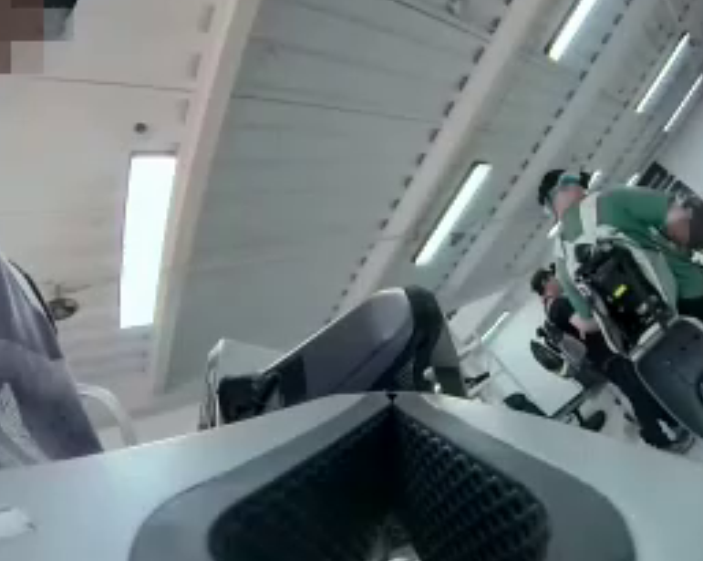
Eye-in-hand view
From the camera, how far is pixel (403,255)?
148.9in
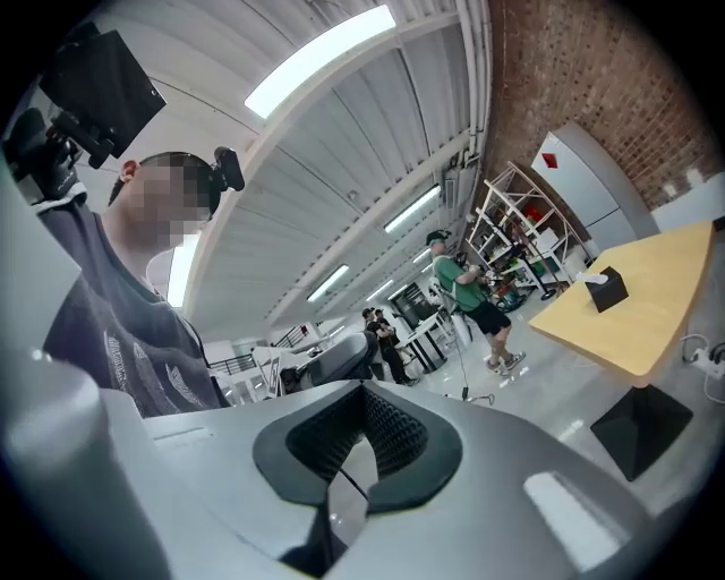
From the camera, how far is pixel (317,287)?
139.7in
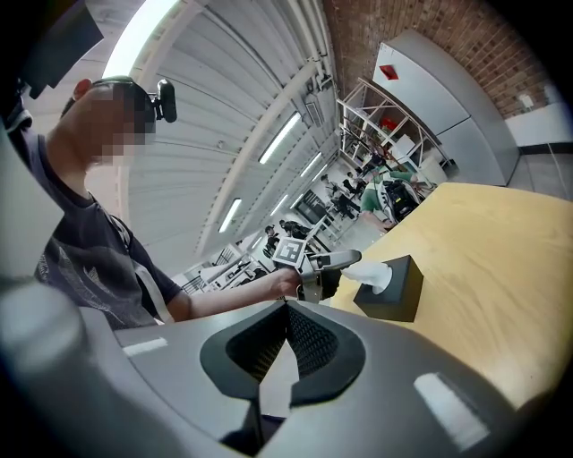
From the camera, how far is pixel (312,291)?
10.4in
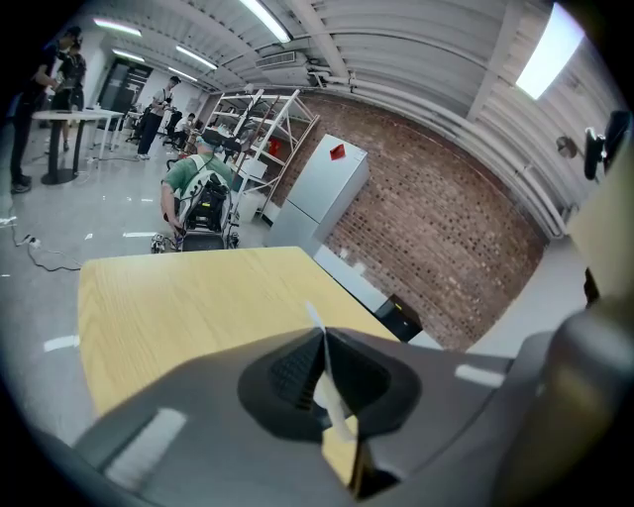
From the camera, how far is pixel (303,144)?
81.4in
